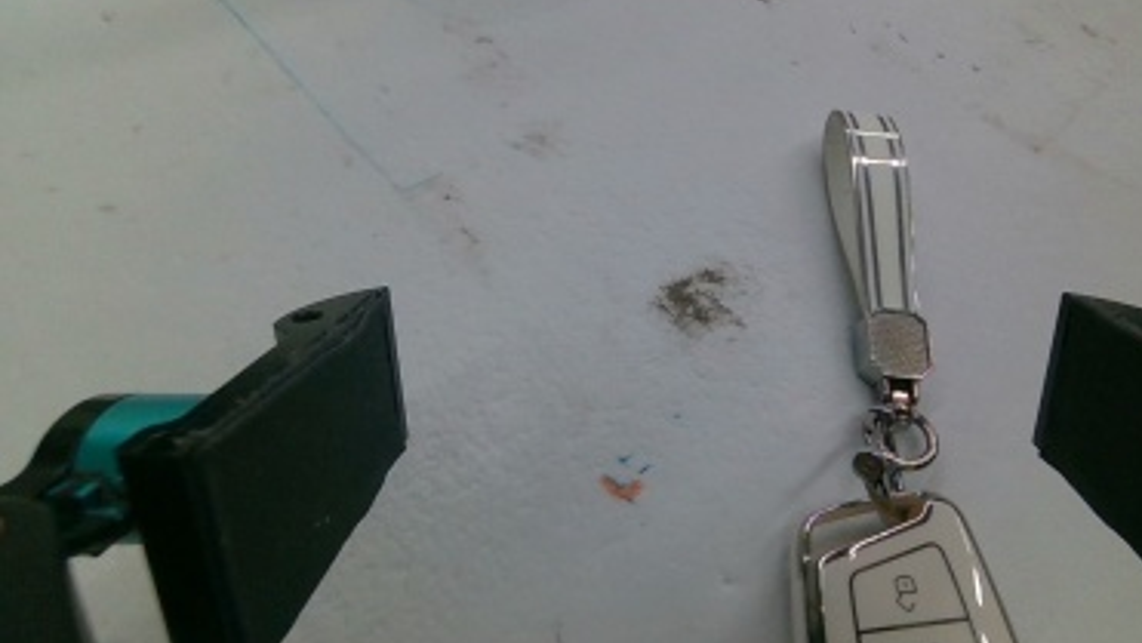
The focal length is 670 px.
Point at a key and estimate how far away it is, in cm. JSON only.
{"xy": [894, 592], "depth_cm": 12.4}
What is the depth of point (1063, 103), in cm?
25.4
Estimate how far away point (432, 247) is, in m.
0.178
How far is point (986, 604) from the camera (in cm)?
12.3
